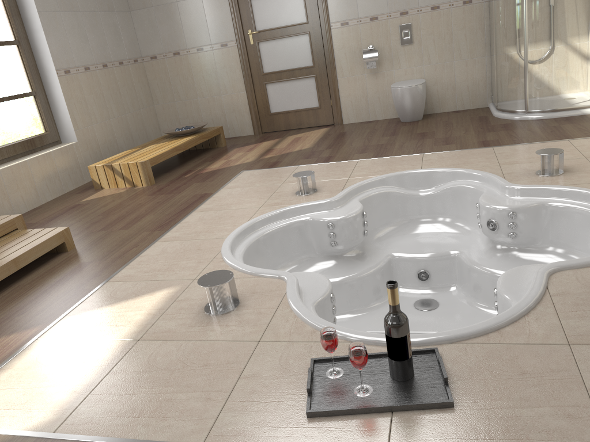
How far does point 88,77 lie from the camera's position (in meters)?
5.10

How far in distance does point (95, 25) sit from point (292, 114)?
2247 millimetres

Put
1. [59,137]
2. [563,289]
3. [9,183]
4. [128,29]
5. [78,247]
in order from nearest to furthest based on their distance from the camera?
[563,289] → [78,247] → [9,183] → [59,137] → [128,29]

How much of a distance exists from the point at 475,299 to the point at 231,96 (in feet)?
12.9

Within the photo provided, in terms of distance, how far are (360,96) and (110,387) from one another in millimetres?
4490

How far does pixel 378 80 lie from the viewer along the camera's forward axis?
544 centimetres

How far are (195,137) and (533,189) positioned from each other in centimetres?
336

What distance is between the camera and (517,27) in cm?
427

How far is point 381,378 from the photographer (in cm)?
151

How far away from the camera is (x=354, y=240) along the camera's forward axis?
312 cm

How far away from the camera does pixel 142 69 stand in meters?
6.02

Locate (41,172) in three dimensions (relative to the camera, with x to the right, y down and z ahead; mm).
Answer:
(-2202, -423, 4443)

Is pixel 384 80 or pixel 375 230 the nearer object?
pixel 375 230

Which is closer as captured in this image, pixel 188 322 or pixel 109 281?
pixel 188 322

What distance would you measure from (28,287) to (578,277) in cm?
257

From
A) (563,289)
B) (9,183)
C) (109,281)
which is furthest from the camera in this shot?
(9,183)

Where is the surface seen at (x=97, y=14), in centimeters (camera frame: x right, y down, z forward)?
(-205, -214, 529)

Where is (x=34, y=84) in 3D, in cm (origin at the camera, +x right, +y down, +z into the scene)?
(-236, -124, 464)

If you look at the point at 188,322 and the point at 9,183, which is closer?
the point at 188,322

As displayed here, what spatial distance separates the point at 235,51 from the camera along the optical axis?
5.72m

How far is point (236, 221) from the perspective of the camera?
10.3ft

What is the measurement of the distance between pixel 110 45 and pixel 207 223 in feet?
10.8

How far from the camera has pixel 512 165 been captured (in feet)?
10.8
